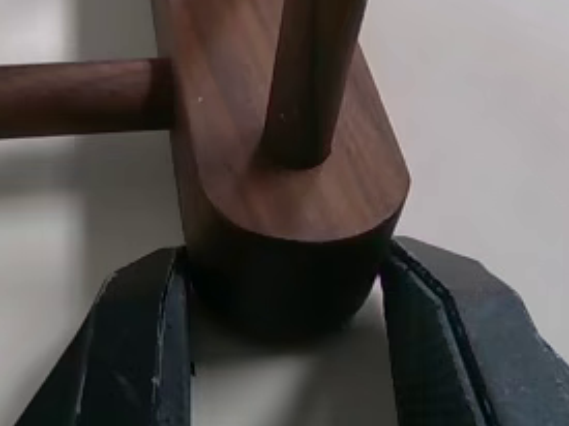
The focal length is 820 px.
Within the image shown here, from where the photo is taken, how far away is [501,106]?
0.446 ft

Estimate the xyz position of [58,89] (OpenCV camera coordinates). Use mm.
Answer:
(-29, -16, 103)

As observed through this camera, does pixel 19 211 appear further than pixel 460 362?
Yes

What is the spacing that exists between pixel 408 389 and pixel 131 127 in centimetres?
4.9

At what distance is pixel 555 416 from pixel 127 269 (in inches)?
1.84

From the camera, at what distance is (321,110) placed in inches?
3.40

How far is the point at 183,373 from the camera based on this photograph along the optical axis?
0.283 feet

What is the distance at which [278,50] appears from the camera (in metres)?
0.085

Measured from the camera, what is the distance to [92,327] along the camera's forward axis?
0.257 ft

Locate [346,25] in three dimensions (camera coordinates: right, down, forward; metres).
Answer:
(0.006, -0.018, 0.079)

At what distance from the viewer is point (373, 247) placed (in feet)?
0.293

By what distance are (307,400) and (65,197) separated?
44mm

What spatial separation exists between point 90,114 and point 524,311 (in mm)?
59

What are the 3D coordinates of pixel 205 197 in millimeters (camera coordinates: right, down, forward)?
(-9, -2, 88)

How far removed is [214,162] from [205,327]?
0.080 ft

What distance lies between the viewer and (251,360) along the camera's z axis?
0.103 m

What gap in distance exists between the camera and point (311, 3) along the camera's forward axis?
0.077m

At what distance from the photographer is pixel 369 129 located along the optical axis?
0.097m

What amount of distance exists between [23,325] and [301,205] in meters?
0.041
